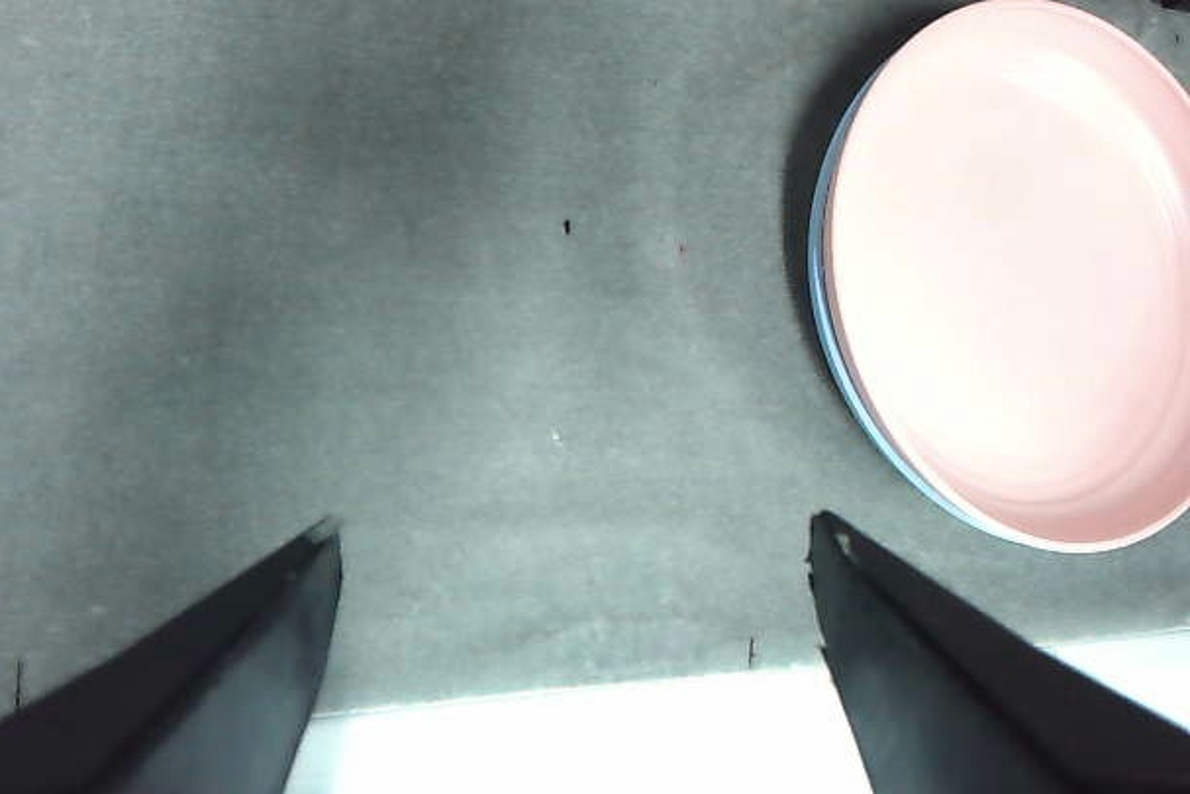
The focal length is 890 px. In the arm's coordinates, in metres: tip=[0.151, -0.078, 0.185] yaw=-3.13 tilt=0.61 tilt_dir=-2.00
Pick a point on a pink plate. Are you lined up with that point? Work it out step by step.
Pink plate: pixel (1008, 222)
Going straight down, the gripper lands at: (431, 521)
Offset right in the picture ≈ 0.219 m
Offset up in the picture ≈ 0.111 m
Picture right, in the arm's axes = (cos(yaw), sin(yaw)) = (cos(-3.13), sin(-3.13)) = (-1.000, -0.012)
Picture up, in the arm's axes = (-sin(yaw), cos(yaw)) = (0.012, -1.000)
Move = offset right × picture right + offset up × picture up = 0.219 × (-1.000, -0.012) + 0.111 × (0.012, -1.000) = (-0.218, -0.114) m
Goal = tip + move = (0.151, -0.078) + (-0.218, -0.114) = (-0.067, -0.192) m
Distance to move = √((-0.218)² + (-0.114)²) = 0.246 m
Lined up (within 0.02 m)? 0.246 ≥ 0.02, so no
